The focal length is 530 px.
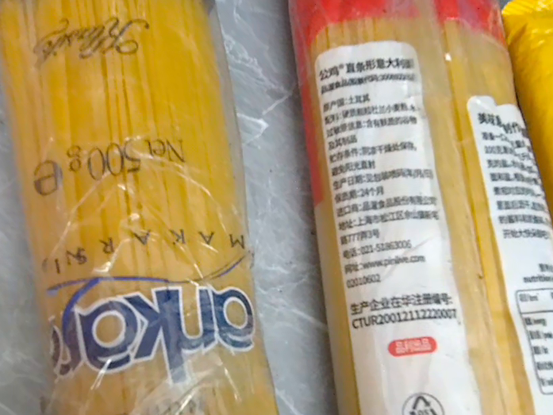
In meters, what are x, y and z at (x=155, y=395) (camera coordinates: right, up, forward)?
(-0.031, -0.044, 0.125)

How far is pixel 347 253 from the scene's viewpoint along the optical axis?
172mm

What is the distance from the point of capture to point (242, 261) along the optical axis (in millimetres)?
152

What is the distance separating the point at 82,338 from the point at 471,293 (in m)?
0.12

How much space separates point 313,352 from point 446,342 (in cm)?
4.2

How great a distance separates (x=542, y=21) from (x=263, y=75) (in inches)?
4.32

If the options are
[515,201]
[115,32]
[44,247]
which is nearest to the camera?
[44,247]

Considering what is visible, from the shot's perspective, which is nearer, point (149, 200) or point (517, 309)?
point (149, 200)

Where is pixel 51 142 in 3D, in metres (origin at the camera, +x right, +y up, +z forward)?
(-0.064, 0.017, 0.146)

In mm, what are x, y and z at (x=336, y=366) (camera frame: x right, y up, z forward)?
(18, -48, 170)

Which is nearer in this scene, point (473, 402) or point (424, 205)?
point (473, 402)

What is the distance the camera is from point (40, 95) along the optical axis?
0.15 meters

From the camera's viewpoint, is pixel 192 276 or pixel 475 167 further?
pixel 475 167

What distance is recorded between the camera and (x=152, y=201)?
14.2cm

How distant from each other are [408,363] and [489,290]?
35mm

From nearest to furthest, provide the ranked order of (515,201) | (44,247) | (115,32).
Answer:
(44,247) < (115,32) < (515,201)

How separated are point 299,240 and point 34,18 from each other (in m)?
0.11

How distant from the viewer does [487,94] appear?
0.20m

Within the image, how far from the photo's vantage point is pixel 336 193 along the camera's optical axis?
7.08 inches

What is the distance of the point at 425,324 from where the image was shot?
0.16 m

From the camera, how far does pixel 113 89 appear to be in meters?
0.15

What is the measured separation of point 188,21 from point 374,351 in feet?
0.36

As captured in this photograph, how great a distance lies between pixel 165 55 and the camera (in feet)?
0.53
